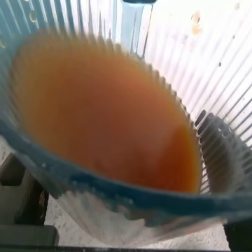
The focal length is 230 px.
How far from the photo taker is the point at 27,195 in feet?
0.238

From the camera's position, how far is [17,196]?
2.80 inches

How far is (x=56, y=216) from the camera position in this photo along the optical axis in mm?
199

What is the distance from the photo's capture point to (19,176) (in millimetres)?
77

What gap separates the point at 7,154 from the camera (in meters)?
0.187
